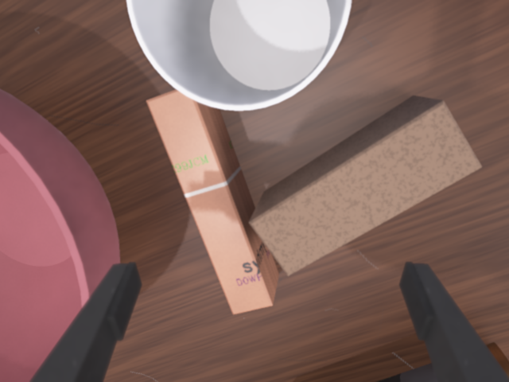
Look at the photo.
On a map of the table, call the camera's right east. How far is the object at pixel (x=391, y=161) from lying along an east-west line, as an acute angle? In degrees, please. 36
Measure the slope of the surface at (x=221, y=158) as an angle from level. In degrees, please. 89
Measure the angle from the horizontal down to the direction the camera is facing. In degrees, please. 71
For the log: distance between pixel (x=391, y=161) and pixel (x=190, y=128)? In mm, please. 68
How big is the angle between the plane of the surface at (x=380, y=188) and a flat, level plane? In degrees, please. 0
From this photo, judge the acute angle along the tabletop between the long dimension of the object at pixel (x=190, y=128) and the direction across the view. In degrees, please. 71
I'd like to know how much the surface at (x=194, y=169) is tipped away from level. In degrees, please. 0
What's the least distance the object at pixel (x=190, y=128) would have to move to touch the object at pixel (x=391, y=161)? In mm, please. 6
